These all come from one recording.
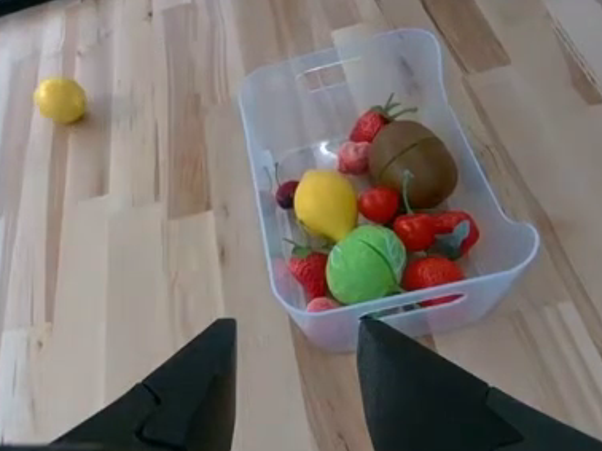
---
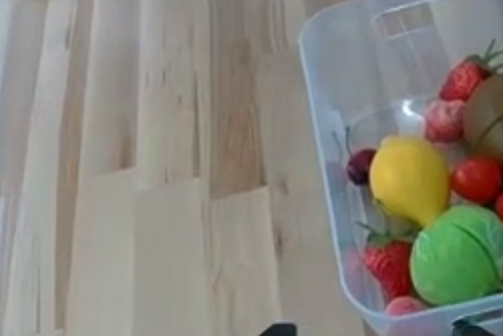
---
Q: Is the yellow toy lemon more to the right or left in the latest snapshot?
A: right
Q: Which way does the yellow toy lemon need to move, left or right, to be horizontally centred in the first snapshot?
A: right
